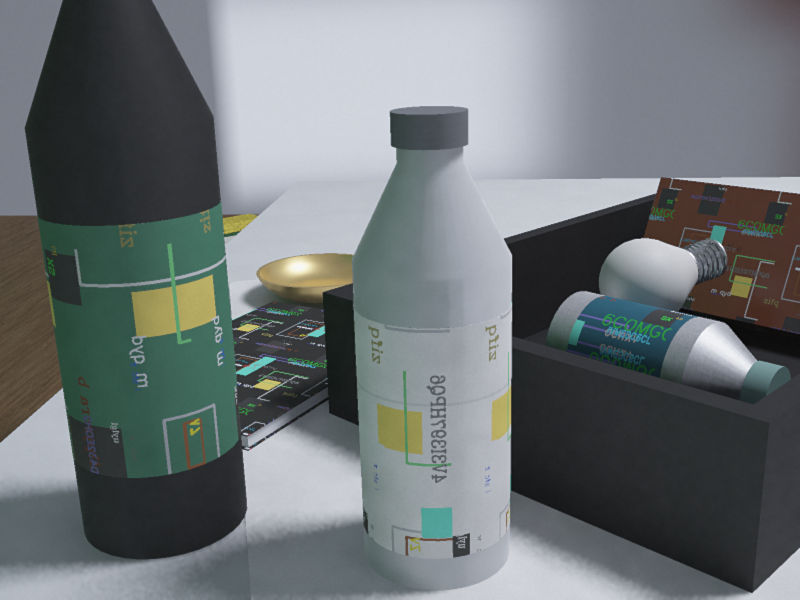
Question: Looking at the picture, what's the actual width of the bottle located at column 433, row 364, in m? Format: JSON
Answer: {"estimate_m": 0.062}

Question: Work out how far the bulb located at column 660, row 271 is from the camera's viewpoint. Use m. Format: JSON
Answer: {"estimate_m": 0.553}

